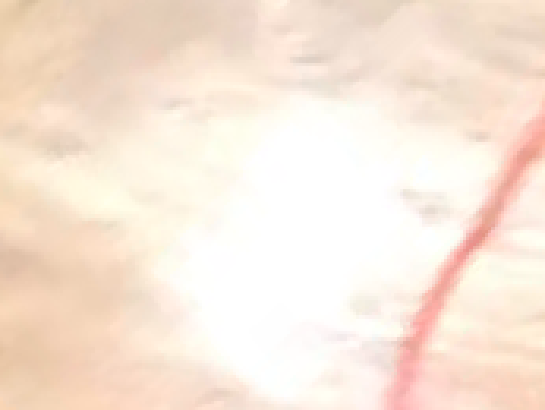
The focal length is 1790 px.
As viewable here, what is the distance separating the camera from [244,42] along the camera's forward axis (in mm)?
600

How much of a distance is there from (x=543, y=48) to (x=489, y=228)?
0.085 metres

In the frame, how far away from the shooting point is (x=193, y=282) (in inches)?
20.78

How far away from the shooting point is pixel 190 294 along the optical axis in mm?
524

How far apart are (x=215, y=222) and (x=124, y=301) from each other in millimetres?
40

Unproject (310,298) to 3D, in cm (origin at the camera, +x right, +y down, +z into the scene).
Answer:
(1.1, 2.7, 52.4)

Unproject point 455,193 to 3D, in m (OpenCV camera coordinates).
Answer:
(0.056, -0.003, 0.550)

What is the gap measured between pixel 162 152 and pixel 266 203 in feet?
0.126

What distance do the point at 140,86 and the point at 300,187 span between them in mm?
68

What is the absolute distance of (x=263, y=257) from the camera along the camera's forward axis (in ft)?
1.752

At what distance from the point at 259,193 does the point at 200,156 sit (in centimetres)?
2.5

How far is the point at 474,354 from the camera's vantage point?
1.665ft

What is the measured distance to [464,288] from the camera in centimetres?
52.4

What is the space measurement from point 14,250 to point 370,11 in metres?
0.156

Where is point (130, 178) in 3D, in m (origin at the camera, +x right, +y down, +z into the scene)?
(-0.043, -0.008, 0.556)

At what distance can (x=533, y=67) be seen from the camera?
0.591 metres

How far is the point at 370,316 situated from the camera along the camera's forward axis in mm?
518

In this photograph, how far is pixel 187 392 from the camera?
1.645ft
